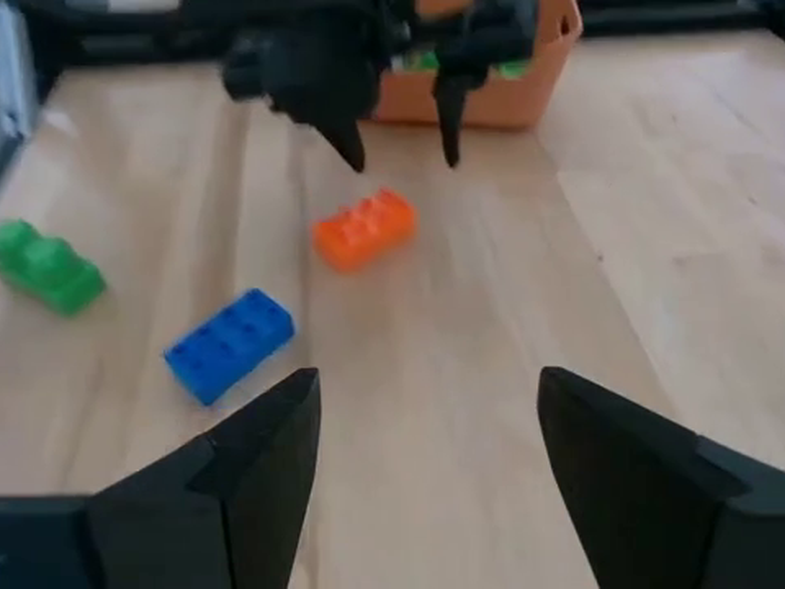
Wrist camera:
(1) If the orange block at (368, 228) is nudged a bit to the right in the camera view, does the horizontal gap between it and the blue block at (228, 346) shrink?
Solution: No
(2) In which direction, rightward or leftward from the camera, would a sideways sweep of the orange block at (368, 228) bring it into contact with the blue block at (228, 346)?
Solution: Leftward
